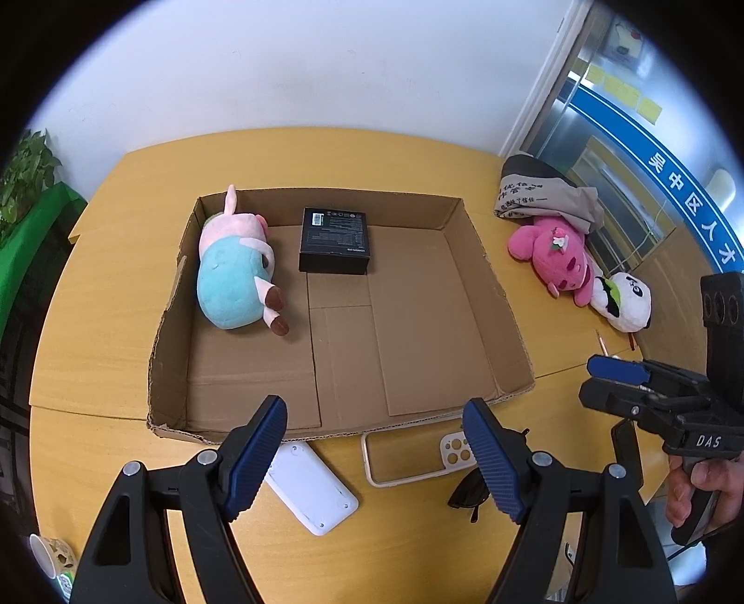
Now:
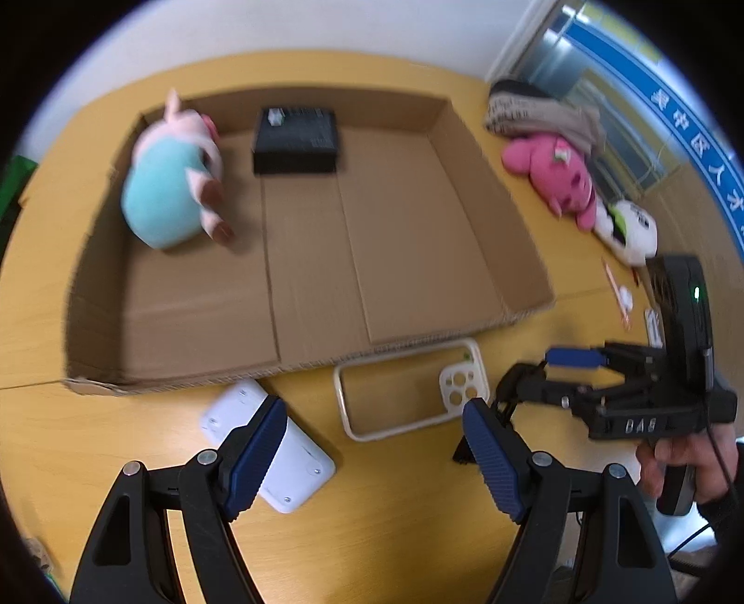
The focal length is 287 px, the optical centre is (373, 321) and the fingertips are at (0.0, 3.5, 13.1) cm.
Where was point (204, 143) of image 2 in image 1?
[263, 248]
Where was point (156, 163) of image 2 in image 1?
[226, 266]
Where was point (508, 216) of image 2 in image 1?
[503, 314]
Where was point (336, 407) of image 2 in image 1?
[362, 461]
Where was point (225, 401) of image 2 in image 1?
[280, 453]
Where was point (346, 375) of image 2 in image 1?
[370, 439]
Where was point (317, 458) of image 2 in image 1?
[346, 496]
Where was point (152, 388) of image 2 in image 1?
[218, 438]
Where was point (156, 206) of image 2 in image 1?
[227, 301]
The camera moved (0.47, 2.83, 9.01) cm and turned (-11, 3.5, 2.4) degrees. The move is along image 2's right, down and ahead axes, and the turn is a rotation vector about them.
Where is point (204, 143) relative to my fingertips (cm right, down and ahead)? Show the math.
Match in image 1: (263, 248)
Lens distortion: too large to triangulate
Estimated depth ≈ 19.2 cm
Right of the camera ≈ -15.7 cm
Down from the camera ≈ -16.6 cm
Offset = (right, down, depth) - fingertips = (-15.7, -16.6, 19.2) - (0.0, 3.5, 13.1) = (-15.7, -20.1, 6.1) cm
Would the fingertips close on that exact spot? no
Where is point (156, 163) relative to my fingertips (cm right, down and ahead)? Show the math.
Match in image 1: (226, 266)
Lens distortion: too large to triangulate
Estimated depth ≈ 15.9 cm
Right of the camera ≈ -18.2 cm
Down from the camera ≈ -13.3 cm
Offset = (right, down, depth) - fingertips = (-18.2, -13.3, 15.9) - (0.0, 3.5, 13.1) = (-18.2, -16.8, 2.8) cm
Would the fingertips close on that exact spot? no
